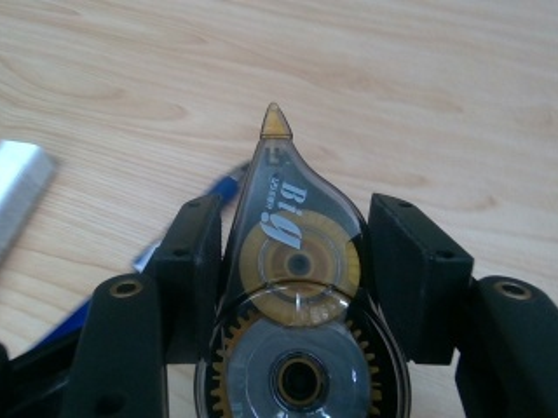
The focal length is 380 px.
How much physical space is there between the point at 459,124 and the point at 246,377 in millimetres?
195

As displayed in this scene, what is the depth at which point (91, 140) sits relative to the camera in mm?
199

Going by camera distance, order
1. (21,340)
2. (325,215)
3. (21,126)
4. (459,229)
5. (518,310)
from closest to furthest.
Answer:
1. (518,310)
2. (325,215)
3. (21,340)
4. (459,229)
5. (21,126)

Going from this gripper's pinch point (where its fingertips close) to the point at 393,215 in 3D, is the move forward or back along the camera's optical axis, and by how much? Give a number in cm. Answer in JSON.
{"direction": "back", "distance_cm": 2.5}

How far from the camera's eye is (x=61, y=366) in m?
0.060

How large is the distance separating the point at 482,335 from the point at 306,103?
0.580 ft

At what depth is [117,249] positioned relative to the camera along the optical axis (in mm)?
167

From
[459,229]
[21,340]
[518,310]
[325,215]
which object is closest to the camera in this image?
[518,310]

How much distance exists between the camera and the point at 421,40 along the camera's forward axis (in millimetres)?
253

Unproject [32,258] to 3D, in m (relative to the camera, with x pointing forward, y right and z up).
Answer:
(0.163, -0.111, -0.022)

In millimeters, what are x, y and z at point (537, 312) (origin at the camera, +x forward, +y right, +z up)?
(63, 42, -17)

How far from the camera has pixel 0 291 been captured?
15.5 cm

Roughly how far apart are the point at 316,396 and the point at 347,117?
0.559 ft

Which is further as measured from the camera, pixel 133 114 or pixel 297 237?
pixel 133 114

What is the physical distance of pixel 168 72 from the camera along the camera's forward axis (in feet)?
0.754

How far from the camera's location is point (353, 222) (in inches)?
3.46

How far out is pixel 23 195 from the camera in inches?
6.54

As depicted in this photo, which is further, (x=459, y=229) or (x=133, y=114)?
(x=133, y=114)

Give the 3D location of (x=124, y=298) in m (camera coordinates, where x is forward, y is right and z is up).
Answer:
(0.063, -0.026, -0.015)

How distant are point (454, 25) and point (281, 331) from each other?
268 millimetres

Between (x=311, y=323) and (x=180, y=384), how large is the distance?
0.089 meters

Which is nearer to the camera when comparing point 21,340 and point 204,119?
point 21,340

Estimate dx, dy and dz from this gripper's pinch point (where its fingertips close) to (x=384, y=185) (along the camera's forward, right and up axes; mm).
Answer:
(79, 50, 18)

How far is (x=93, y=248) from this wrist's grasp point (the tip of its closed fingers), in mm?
103

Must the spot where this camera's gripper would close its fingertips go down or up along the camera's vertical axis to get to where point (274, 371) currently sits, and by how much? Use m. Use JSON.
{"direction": "down", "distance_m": 0.024}

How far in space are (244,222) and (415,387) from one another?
0.342ft

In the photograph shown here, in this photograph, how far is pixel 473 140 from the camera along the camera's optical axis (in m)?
0.209
